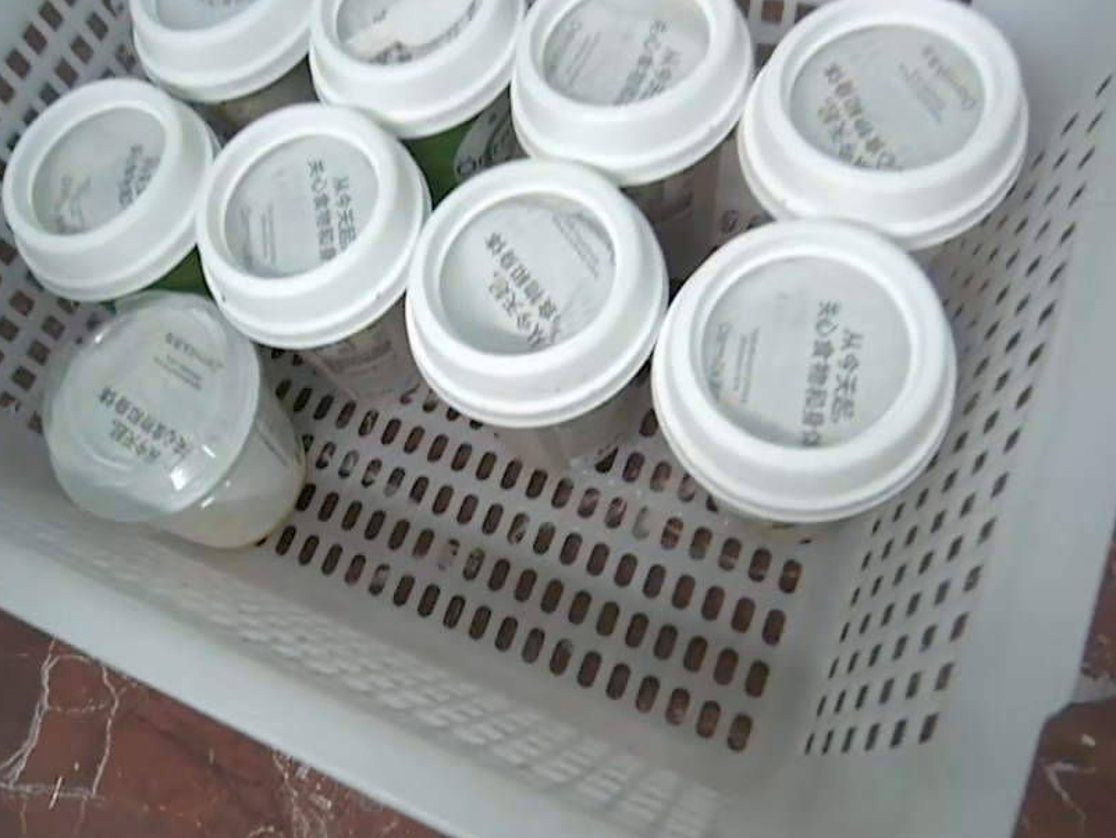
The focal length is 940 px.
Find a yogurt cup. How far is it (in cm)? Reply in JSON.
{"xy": [539, 263], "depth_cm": 26.2}
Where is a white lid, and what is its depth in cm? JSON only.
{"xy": [809, 368], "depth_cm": 23.6}
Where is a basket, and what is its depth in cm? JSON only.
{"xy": [725, 723], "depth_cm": 27.8}
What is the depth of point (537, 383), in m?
0.243
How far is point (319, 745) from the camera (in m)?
0.198
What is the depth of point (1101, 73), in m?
0.229
